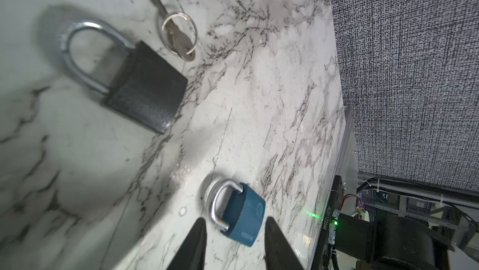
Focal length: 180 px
If a vertical crop line were drawn between the blue padlock located at (240, 223) and the charcoal padlock located at (145, 93), which side, left or right, should you keep to retain the blue padlock located at (240, 223)?
right
If the charcoal padlock located at (145, 93) drifted to the left in the image, would it gain clearance from the blue padlock located at (240, 223)?
yes
